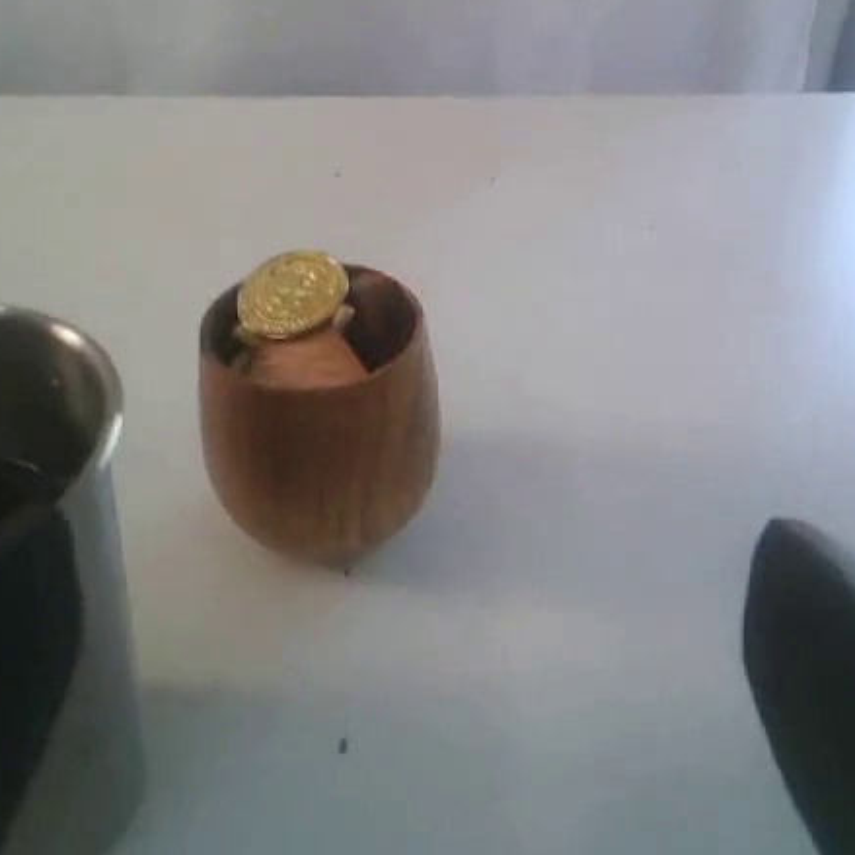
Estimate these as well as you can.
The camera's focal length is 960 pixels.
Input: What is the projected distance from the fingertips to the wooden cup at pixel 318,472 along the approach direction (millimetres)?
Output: approx. 133 mm
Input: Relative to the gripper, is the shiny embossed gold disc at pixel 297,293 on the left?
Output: yes
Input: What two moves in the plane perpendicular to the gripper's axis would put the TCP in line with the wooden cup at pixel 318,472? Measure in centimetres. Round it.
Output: left: 2 cm; down: 5 cm
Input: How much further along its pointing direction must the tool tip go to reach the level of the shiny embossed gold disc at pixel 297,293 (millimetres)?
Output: approx. 177 mm
